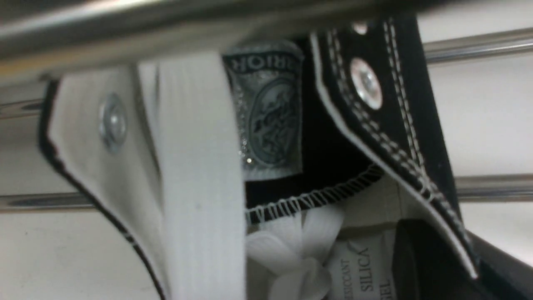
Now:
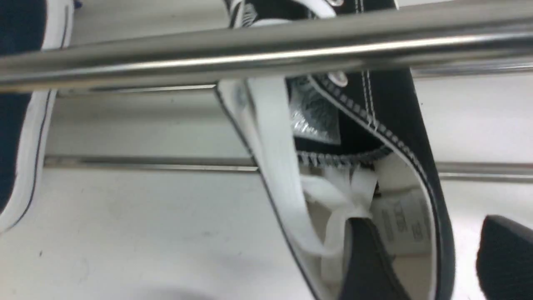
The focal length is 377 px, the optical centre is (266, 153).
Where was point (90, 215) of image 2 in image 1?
[43, 273]
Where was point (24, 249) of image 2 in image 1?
out of view
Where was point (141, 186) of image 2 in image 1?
[98, 235]
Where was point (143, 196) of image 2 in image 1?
[100, 247]
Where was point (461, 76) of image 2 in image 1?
[465, 67]
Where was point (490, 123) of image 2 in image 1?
[508, 122]
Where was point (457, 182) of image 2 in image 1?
[475, 200]
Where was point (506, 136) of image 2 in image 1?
[530, 137]
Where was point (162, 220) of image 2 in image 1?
[124, 275]
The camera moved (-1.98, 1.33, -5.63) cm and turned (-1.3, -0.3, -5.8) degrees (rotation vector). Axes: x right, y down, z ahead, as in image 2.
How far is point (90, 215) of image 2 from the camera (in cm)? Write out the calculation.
Match in image 1: (43, 273)
Lens distortion: small
With the camera's turn undone = (43, 273) rotated by (1.3, 0.3, 5.8) degrees = (37, 241)
Shift in x = 37 - 90 = -53 px
Pixels from centre = 37 - 266 = -229 px
Depth = (focal length * move right - pixels from centre * move ahead) / shift = (377 * (-1.98) - (-229) * (-5.63)) / (-53) = (-746.46 - 1289.27) / (-53) = -2035.73 / (-53) = 38.4 cm
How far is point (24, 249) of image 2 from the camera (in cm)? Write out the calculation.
Match in image 1: out of view, so can't triangulate
Depth by eye ~ 39.5 cm
